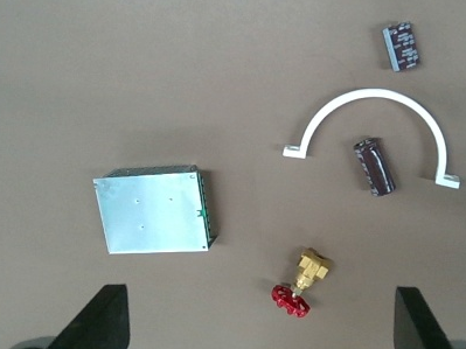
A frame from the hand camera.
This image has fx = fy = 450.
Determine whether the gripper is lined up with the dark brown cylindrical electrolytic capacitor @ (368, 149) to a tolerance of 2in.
no

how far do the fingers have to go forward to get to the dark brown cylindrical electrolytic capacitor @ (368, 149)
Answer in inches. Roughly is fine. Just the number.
13

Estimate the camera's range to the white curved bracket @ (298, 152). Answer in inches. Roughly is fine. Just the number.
20

